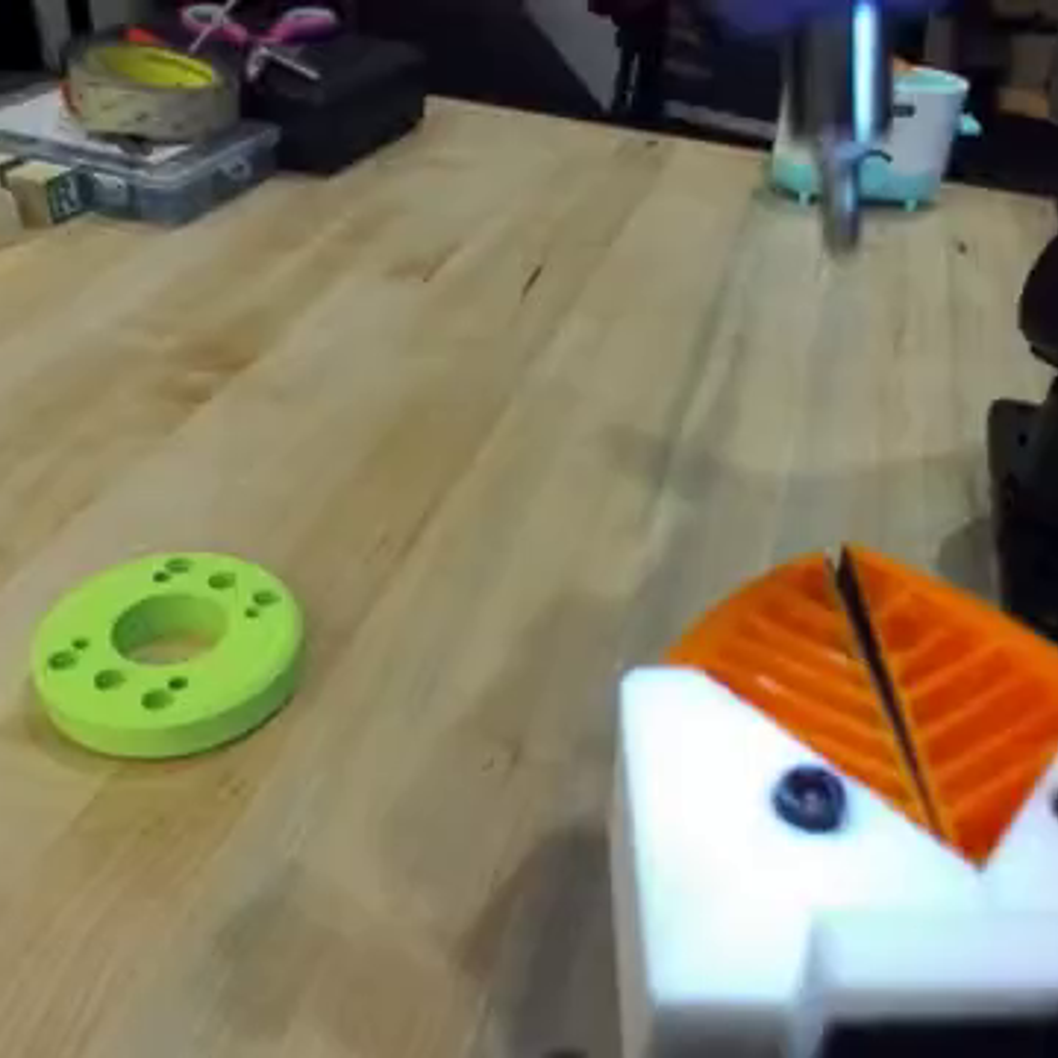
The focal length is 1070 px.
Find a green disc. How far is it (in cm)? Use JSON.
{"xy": [166, 645], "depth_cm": 38.4}
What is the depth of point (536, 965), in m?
0.303
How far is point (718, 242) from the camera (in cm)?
74.5
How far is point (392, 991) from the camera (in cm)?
29.3
